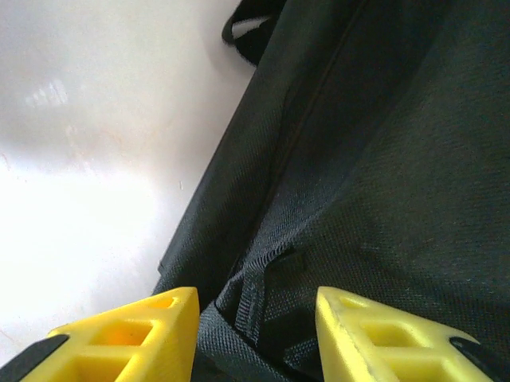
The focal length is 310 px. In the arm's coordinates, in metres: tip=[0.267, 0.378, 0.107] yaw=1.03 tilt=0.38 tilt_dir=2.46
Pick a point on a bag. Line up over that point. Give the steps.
Bag: pixel (305, 158)
Spot straight below the gripper: (255, 286)
Gap right in the picture ≈ 0.020 m
Gap up in the picture ≈ 0.044 m
Picture right, in the arm's axes = (cos(yaw), sin(yaw)) = (cos(1.03), sin(1.03)) = (0.515, 0.857)
Picture up, in the arm's axes = (-sin(yaw), cos(yaw)) = (-0.857, 0.515)
Move = gap right * picture right + gap up * picture up = 0.020 * (0.515, 0.857) + 0.044 * (-0.857, 0.515) = (-0.027, 0.040) m
Goal = tip + move = (0.267, 0.378) + (-0.027, 0.040) = (0.240, 0.418) m
Distance to move = sqrt((-0.027)^2 + 0.040^2) = 0.048 m
Lined up already (within 0.02 m)? 0.048 >= 0.02, so no
